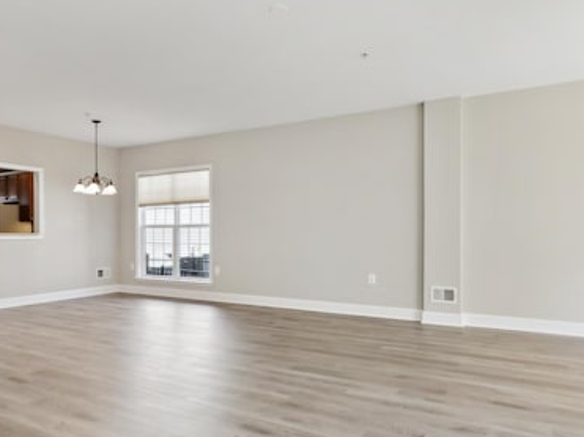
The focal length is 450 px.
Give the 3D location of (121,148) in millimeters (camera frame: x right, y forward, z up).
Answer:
(-3064, 8090, 1244)

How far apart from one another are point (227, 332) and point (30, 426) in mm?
2480

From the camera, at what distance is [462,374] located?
3315mm

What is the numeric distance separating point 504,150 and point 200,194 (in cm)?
444

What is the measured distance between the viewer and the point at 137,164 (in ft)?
25.9

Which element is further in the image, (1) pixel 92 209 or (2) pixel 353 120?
(1) pixel 92 209

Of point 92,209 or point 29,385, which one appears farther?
point 92,209

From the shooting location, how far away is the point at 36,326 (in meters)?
4.98

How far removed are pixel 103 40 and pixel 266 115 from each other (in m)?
2.66

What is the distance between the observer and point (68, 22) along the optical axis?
3370mm

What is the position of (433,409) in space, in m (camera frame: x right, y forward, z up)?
(0.84, 2.64, -1.15)

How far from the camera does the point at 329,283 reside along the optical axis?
607 cm

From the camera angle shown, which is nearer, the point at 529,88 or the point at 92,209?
the point at 529,88

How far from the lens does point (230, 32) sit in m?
3.55

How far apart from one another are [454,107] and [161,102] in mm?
3423

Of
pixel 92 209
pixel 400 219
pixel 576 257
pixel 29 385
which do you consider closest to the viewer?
pixel 29 385

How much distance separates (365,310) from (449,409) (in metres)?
3.16

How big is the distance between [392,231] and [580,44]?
269 cm

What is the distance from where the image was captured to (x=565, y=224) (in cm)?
472

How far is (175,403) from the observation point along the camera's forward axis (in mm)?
2686

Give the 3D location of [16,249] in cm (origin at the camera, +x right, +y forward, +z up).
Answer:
(-406, 652, -46)

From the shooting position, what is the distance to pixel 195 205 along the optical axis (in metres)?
7.35

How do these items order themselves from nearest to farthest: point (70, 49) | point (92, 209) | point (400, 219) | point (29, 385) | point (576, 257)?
point (29, 385), point (70, 49), point (576, 257), point (400, 219), point (92, 209)
